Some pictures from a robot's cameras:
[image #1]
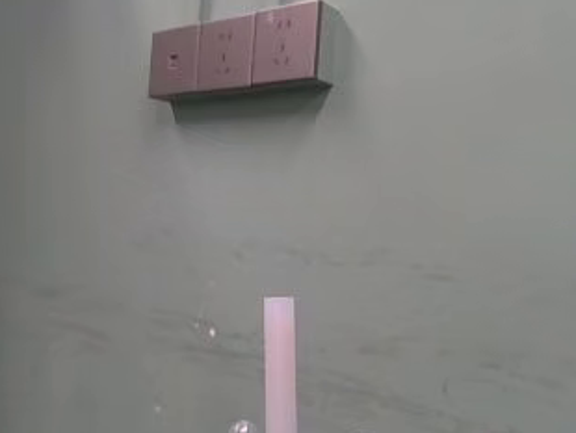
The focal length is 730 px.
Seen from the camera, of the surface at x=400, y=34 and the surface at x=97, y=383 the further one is the surface at x=97, y=383.
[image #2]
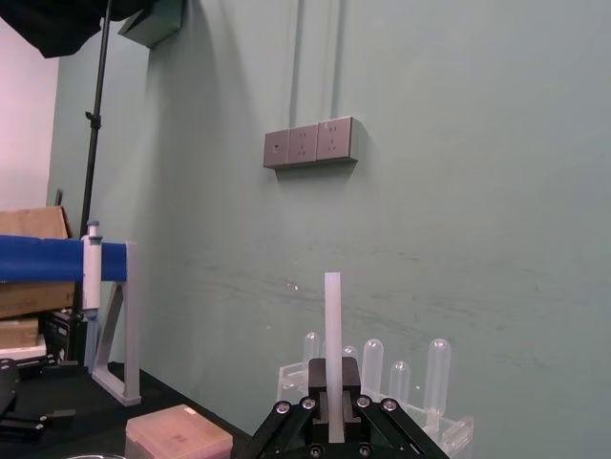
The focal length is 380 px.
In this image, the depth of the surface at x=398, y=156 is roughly 740 millimeters.
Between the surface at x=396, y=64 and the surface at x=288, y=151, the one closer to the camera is the surface at x=396, y=64.
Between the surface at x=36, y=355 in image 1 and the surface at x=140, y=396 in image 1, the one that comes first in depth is the surface at x=140, y=396 in image 1.
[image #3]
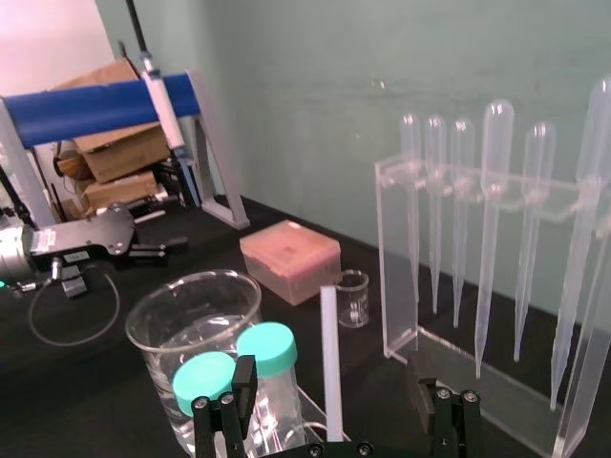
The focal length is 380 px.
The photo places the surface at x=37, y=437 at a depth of 328 millimeters.
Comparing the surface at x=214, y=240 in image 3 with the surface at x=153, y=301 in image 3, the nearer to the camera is the surface at x=153, y=301 in image 3.
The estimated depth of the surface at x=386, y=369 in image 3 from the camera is 344 millimeters.
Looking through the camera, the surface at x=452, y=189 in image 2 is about 665 millimeters away.
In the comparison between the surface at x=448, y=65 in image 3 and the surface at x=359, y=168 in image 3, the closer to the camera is the surface at x=448, y=65 in image 3.
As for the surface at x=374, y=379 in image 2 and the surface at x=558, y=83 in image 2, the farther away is the surface at x=558, y=83 in image 2.
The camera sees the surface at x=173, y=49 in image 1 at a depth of 923 millimeters.
